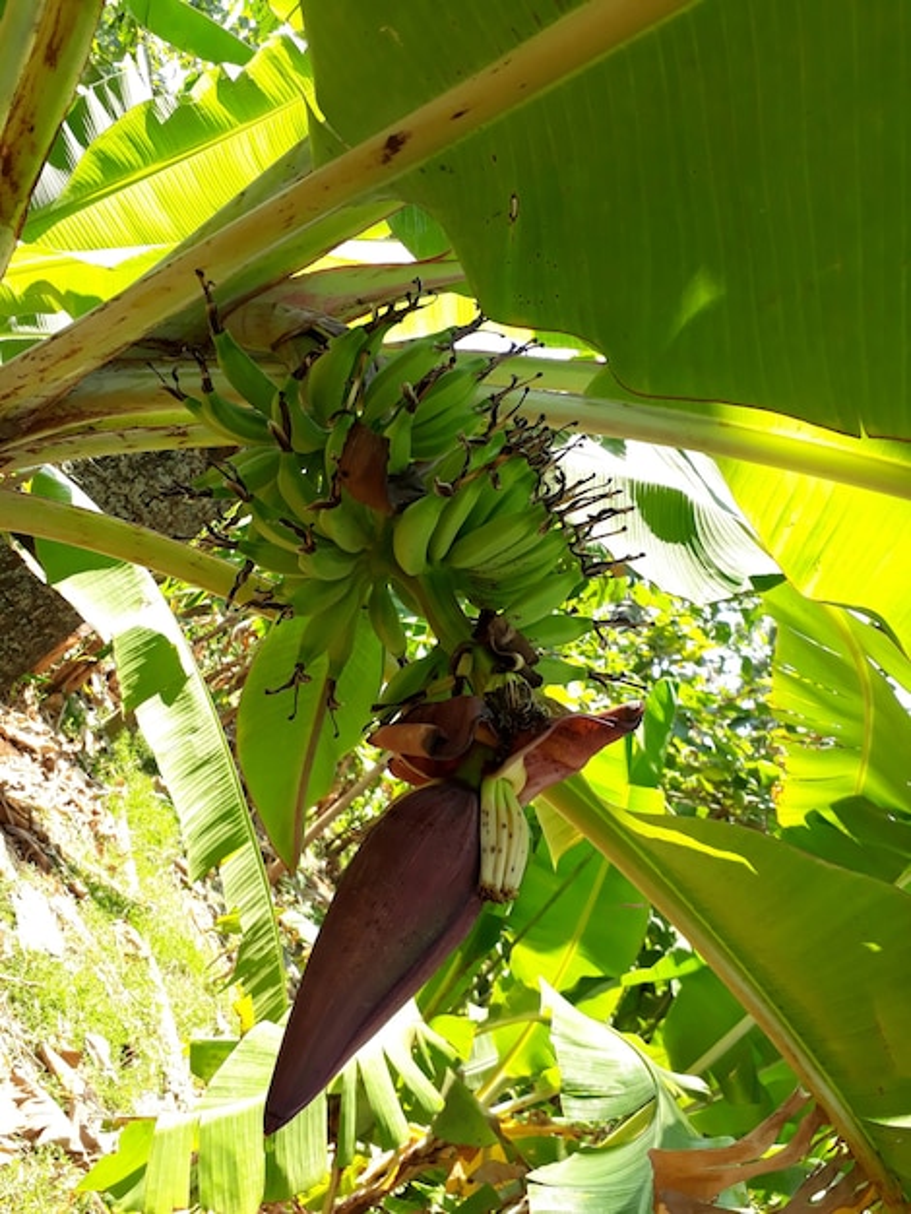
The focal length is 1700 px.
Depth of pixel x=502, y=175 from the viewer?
1265 millimeters

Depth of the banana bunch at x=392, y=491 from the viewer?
1328 millimeters

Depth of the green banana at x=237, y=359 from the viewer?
1386 millimeters

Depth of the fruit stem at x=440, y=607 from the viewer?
1352 millimeters

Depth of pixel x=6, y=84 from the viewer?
1288 millimeters

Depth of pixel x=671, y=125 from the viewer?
1221 millimeters

